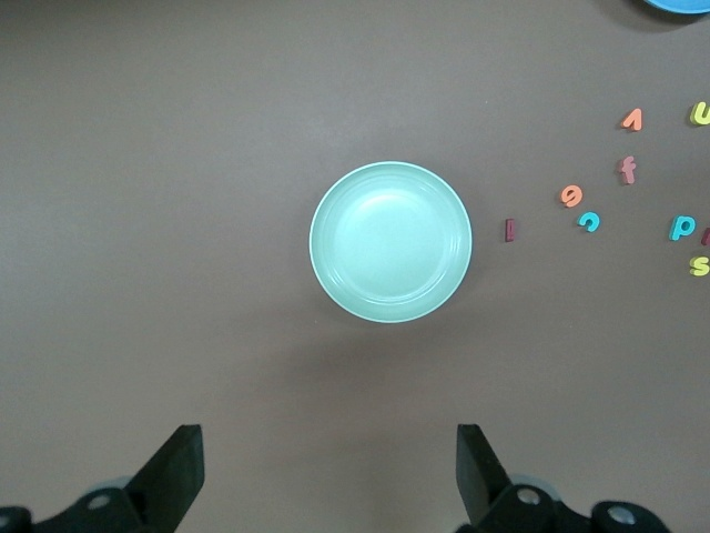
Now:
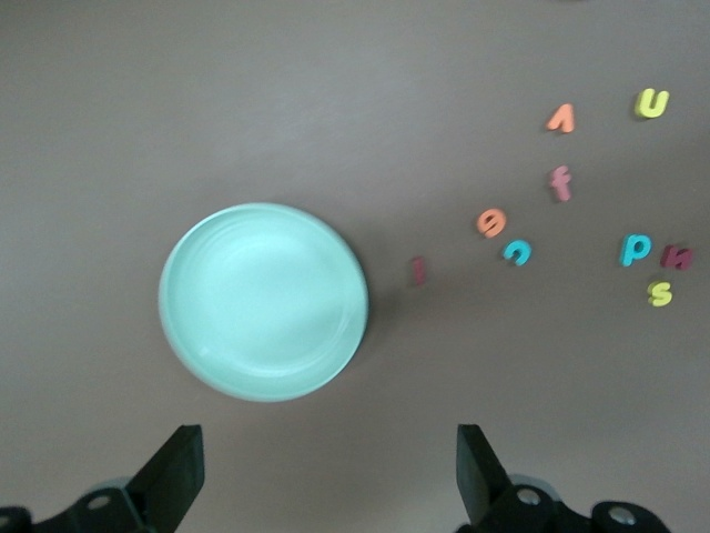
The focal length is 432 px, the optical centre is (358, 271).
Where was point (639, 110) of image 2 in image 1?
[694, 118]
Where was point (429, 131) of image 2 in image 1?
[530, 120]
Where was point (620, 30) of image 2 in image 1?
[683, 56]
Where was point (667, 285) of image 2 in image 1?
[705, 260]
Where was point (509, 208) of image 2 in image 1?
[586, 185]
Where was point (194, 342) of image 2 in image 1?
[328, 270]
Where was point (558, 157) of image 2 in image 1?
[627, 149]
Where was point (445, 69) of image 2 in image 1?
[547, 74]
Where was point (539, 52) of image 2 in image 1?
[620, 68]
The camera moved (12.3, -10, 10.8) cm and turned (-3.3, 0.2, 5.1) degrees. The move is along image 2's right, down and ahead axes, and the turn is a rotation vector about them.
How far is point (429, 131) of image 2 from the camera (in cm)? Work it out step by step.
Match in image 1: (530, 120)
Lens distortion: small
Corrected for the turn = (530, 120) rotated by (3.3, -0.2, -5.1) degrees = (517, 77)
Shift in x = 517 - 429 = 88 px
Pixels from centre = 517 - 358 = 159 px
Depth = (focal length * move right - pixels from centre * move ahead) / shift = (432 * 12.3 - 159 * 10.8) / 88 = (5313.6 - 1717.2) / 88 = 3596.4 / 88 = 40.9 cm
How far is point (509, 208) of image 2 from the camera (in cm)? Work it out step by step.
Match in image 1: (586, 185)
Lens distortion: small
Corrected for the turn = (586, 185) rotated by (3.3, -0.2, -5.1) degrees = (578, 139)
Shift in x = 578 - 509 = 69 px
Pixels from centre = 578 - 358 = 220 px
Depth = (focal length * move right - pixels from centre * move ahead) / shift = (432 * 12.3 - 220 * 10.8) / 69 = (5313.6 - 2376) / 69 = 2937.6 / 69 = 42.6 cm
